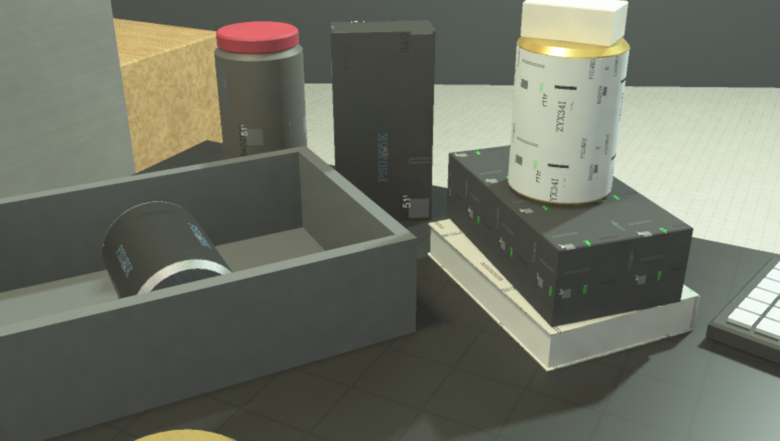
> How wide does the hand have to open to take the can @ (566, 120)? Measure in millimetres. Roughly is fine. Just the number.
71
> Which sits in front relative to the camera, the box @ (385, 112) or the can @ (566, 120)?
can
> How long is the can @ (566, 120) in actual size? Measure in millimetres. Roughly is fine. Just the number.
110
